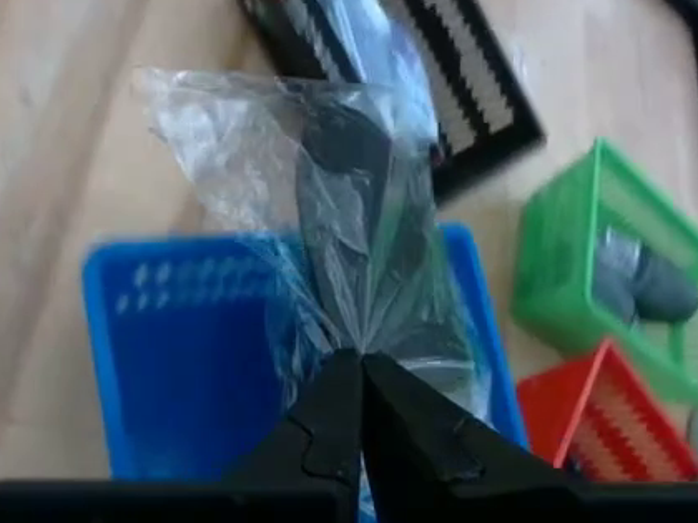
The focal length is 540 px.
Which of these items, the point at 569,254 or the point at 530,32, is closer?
the point at 569,254

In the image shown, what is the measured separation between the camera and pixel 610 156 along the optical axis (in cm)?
32.2

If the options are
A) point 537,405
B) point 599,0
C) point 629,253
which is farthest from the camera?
point 599,0

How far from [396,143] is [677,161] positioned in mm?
465

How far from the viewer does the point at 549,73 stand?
41.5cm

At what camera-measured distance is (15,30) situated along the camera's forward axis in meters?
0.19

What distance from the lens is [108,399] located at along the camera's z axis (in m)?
0.12

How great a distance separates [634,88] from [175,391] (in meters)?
0.48

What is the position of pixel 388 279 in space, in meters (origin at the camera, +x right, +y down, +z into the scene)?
(0.009, 0.004, 0.130)

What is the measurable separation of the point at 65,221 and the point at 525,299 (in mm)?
241

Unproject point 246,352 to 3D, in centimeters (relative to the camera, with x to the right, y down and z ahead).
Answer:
(-3.9, 3.5, 20.2)

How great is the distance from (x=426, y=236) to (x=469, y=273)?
0.263 feet

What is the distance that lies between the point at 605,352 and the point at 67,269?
9.35 inches

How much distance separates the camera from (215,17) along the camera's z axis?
0.24 meters

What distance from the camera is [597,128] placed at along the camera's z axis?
1.434 feet

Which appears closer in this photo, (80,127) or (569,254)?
(80,127)

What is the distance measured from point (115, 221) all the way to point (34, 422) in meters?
0.07

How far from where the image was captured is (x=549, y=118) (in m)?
0.40

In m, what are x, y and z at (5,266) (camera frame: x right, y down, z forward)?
(-0.110, 0.002, 0.164)

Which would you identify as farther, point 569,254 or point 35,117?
point 569,254

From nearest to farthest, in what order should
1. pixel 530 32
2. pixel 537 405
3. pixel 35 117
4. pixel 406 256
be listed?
pixel 406 256 → pixel 35 117 → pixel 537 405 → pixel 530 32

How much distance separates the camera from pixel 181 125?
145 mm

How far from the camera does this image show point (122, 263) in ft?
0.47
